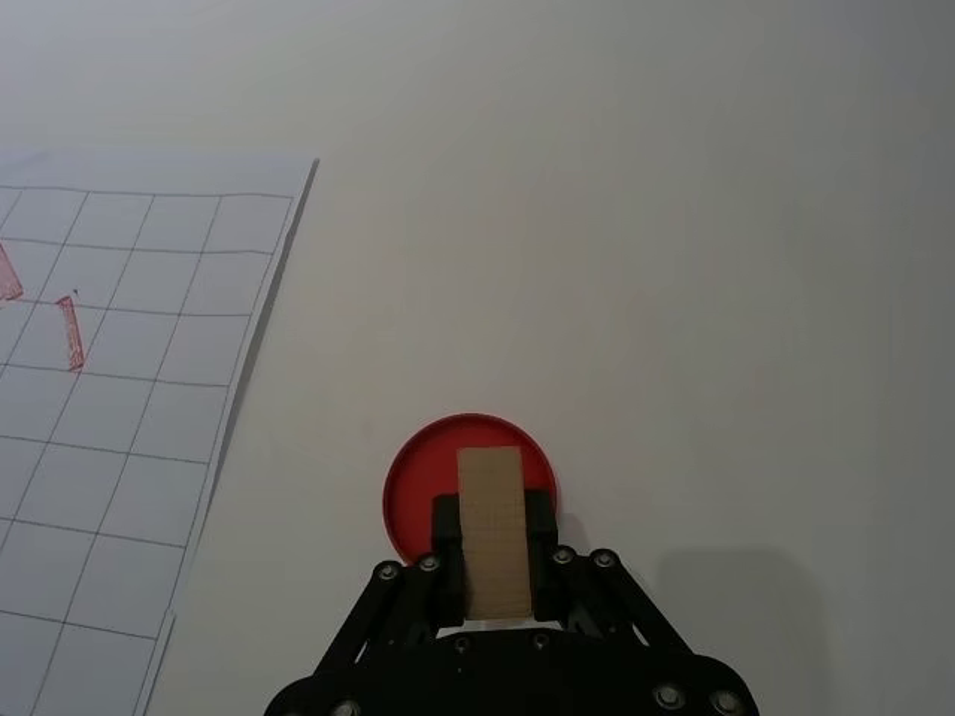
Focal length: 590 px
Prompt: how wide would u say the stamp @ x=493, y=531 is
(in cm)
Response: approximately 1.7 centimetres

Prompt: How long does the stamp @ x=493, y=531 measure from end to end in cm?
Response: approximately 4.6 centimetres

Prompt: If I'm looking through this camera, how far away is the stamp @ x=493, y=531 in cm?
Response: approximately 16.0 centimetres

